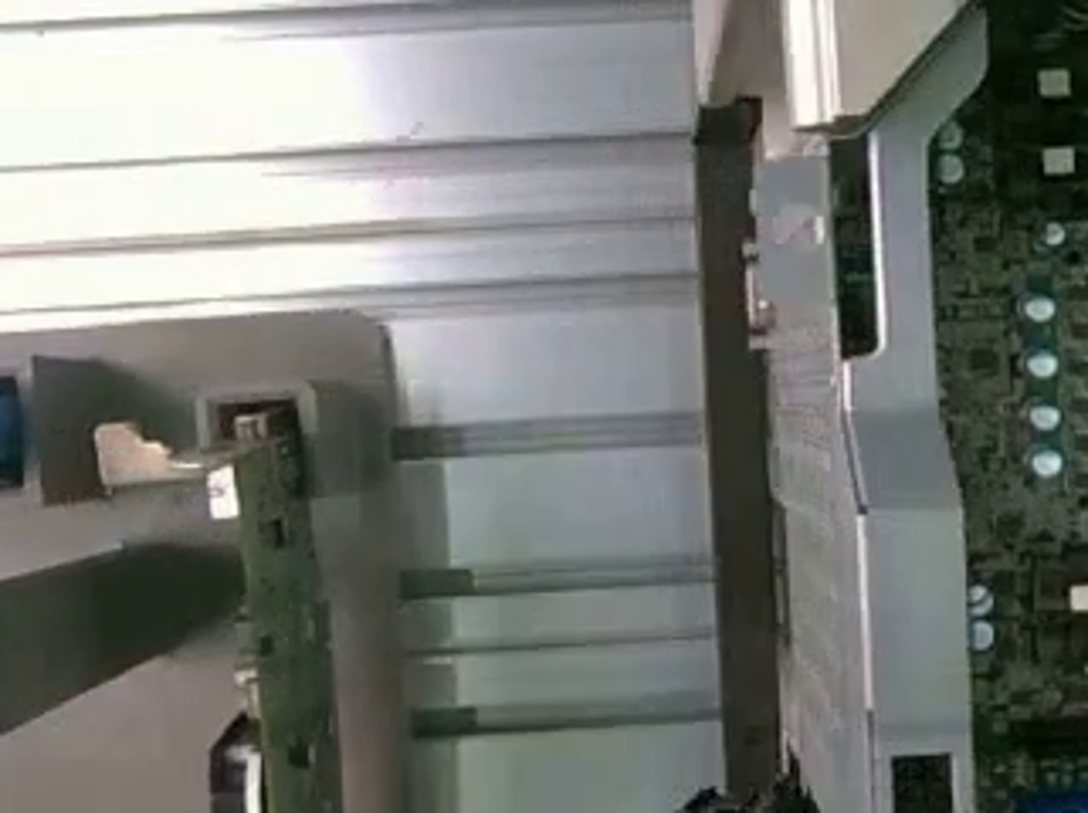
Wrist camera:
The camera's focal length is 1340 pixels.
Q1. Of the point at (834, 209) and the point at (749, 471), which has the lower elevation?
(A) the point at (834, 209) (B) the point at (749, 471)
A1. (B)

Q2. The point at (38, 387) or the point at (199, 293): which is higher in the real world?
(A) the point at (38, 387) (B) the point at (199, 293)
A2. (A)

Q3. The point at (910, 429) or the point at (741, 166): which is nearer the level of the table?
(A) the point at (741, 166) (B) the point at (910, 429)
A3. (A)

